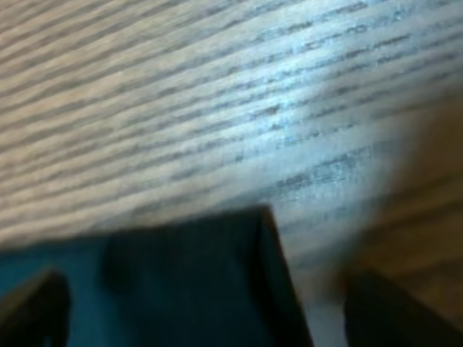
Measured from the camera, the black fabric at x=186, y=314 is 10.9 centimeters away.
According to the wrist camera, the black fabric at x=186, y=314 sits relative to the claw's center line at 1.5 centimeters down.
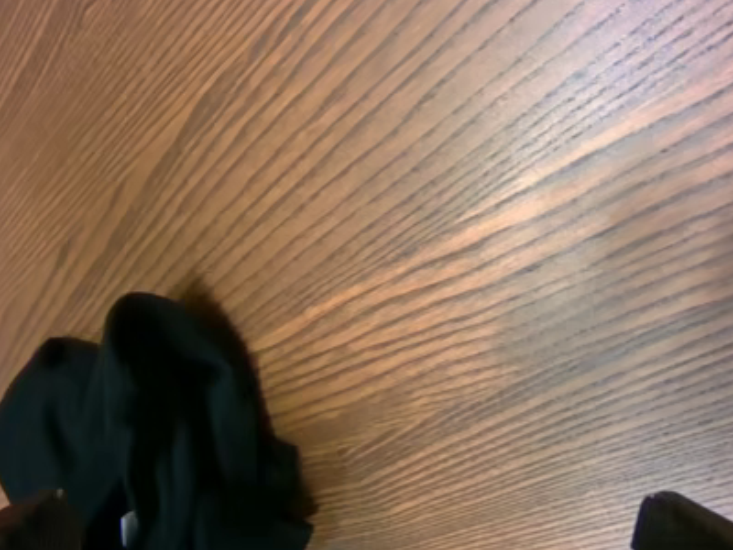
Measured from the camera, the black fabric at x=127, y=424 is 29.9 centimeters away.
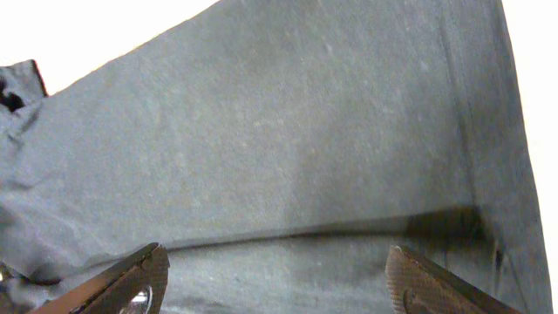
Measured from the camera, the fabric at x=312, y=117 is 16.5 centimeters away.
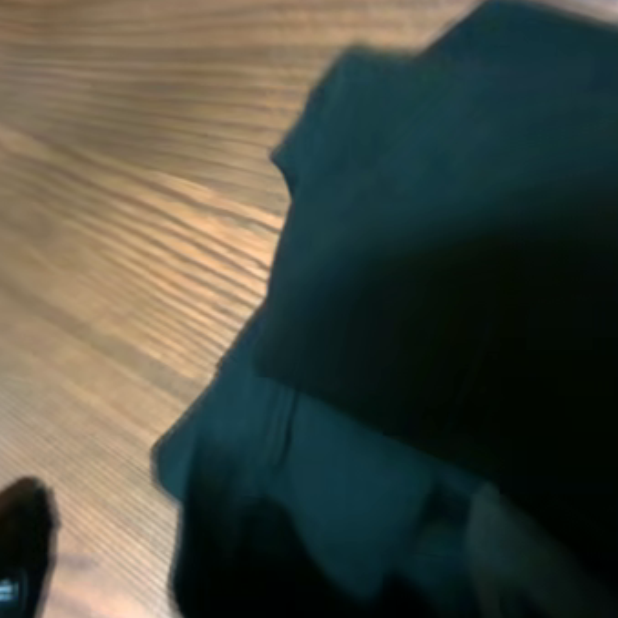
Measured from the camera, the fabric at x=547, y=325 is 17.9 centimeters away.
